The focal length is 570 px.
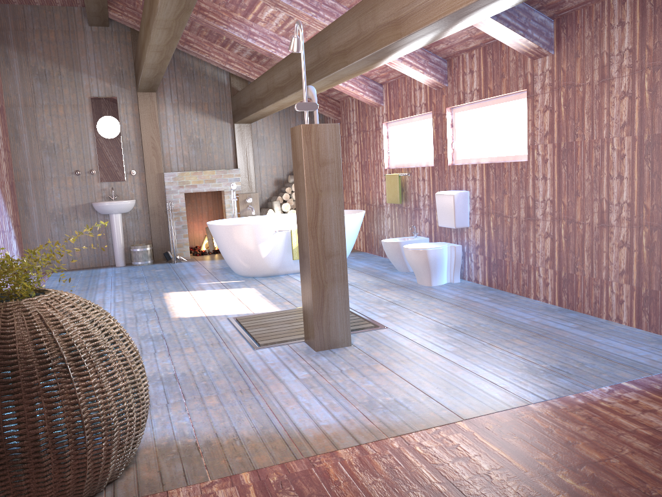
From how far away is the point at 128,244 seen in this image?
27.8 ft

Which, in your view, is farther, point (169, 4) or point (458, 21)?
point (169, 4)

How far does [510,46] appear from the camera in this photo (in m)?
4.47

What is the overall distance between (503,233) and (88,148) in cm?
598

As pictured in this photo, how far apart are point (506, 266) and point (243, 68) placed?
4.88 meters

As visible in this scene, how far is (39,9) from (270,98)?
3740 millimetres

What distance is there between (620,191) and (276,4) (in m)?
3.38

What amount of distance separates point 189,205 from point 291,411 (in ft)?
24.7

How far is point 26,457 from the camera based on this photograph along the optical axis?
6.38 ft

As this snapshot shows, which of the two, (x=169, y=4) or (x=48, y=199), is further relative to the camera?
(x=48, y=199)

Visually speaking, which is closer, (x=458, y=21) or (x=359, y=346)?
(x=458, y=21)

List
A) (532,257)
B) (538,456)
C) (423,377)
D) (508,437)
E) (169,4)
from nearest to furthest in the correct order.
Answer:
(538,456) → (508,437) → (423,377) → (169,4) → (532,257)

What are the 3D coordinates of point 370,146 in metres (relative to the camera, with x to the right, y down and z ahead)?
(0.53, -1.38, 7.75)

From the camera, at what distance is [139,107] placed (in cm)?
826

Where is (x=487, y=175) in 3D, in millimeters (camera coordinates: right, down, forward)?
(1450, -673, 5303)

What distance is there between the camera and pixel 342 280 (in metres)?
3.80

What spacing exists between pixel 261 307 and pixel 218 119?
14.8 feet

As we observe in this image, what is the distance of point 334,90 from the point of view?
8141mm

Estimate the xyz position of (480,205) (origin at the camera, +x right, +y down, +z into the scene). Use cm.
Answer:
(142, -41, 546)

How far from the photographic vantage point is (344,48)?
4.50 meters

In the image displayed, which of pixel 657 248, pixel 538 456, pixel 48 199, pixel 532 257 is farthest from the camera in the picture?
pixel 48 199

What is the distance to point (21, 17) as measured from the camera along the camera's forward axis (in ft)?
25.3

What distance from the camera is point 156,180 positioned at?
8446mm
